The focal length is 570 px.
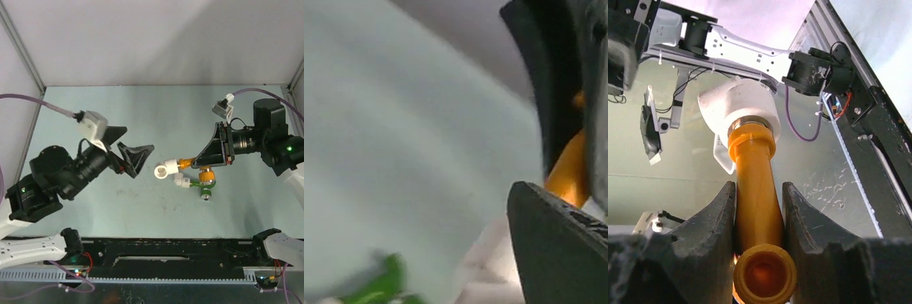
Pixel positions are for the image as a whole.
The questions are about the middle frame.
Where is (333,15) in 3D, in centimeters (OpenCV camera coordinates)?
(-19.4, -21.8, 87.8)

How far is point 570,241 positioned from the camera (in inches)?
4.48

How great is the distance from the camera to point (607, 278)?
0.323 feet

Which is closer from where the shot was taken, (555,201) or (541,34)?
(555,201)

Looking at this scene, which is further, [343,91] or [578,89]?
[343,91]

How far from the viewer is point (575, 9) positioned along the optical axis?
27.8cm

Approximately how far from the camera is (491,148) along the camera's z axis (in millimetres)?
785

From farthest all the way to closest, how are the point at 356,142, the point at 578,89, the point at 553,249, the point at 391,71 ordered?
the point at 391,71 > the point at 356,142 > the point at 578,89 > the point at 553,249

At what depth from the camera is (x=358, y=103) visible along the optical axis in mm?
764

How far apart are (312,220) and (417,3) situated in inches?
19.37

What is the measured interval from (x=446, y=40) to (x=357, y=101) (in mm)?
235

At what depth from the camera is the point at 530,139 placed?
82.3cm

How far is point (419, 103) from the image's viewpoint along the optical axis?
2.627ft

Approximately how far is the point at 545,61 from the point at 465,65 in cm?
59.5

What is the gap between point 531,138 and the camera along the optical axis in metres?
0.823

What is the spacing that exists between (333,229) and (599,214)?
0.415m

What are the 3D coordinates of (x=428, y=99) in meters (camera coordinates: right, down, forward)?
(-0.041, -0.074, 0.812)
